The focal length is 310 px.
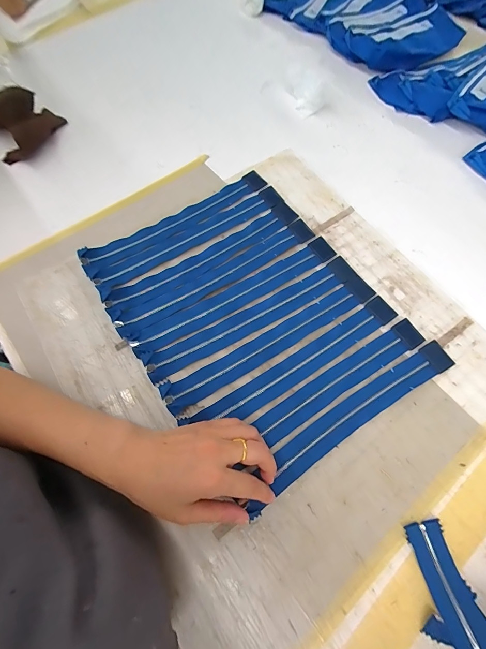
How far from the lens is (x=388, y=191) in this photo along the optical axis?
1.610 ft

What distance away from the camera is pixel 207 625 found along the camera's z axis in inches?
10.48

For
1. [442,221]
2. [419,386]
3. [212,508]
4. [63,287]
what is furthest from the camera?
[442,221]

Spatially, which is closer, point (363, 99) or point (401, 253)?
point (401, 253)

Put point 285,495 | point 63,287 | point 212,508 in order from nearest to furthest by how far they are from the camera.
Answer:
point 212,508
point 285,495
point 63,287

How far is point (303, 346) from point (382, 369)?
0.096 meters

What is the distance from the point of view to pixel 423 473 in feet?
1.049

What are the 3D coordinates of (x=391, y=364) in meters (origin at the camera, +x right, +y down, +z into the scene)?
(0.177, 0.047, 0.365)

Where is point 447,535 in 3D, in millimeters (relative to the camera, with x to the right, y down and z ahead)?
(198, 204, 297)

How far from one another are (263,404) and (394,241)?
0.989 feet

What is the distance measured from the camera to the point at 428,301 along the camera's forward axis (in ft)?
1.315

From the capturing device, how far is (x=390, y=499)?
310mm

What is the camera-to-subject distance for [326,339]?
377mm

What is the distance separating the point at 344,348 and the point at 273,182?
0.918 feet

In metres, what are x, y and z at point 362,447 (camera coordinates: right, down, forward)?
(0.128, 0.132, 0.330)

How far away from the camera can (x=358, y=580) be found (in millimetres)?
283

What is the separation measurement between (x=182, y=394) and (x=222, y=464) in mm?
114

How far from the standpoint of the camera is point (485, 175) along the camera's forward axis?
1.580 ft

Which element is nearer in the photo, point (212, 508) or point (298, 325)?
point (212, 508)

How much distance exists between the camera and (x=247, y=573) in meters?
0.287

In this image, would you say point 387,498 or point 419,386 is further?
point 419,386

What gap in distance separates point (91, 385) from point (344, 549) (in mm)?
311

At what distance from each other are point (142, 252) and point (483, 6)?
0.859 meters
